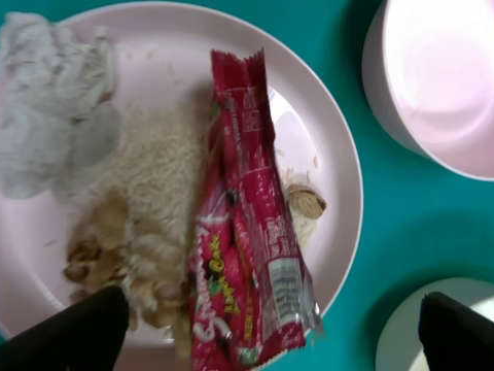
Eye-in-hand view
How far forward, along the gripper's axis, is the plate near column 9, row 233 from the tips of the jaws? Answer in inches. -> The gripper's remaining advance to be level with the plate near column 9, row 233 is 2.3 in.
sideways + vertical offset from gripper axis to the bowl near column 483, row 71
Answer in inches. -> In the gripper's frame, pointing the fingers straight at the bowl near column 483, row 71 calls for a shift of 4.8 in to the right and 1.9 in up.
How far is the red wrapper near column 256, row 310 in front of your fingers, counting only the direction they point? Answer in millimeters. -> Ignoring sideways offset, the red wrapper near column 256, row 310 is ahead of the fingertips along the tool axis by 43 mm.
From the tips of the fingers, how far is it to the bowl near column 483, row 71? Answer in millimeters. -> The distance from the fingertips to the bowl near column 483, row 71 is 188 mm.
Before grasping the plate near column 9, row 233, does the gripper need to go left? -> Yes.
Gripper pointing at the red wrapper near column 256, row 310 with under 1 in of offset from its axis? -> No.
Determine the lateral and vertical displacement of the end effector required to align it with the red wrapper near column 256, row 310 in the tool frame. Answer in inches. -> The sideways and vertical offset from the gripper's axis to the red wrapper near column 256, row 310 is 0.3 in to the left and 1.9 in down.
